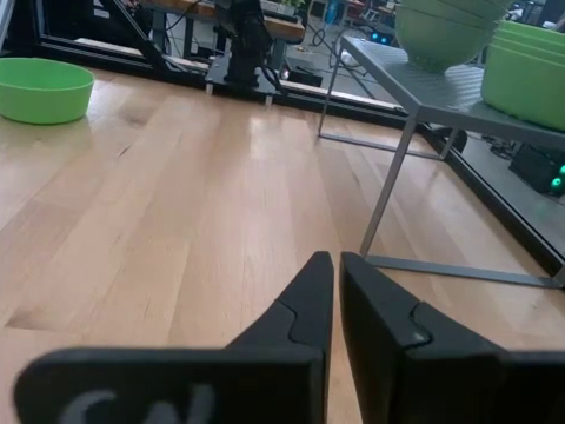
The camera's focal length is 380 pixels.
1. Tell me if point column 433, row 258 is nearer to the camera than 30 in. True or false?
True.
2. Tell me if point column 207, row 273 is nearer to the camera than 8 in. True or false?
False.
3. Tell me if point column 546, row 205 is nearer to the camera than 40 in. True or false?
False.
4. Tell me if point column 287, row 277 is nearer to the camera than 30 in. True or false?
True.
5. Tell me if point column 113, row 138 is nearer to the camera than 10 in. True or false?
False.
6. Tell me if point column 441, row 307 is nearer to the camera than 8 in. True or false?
False.
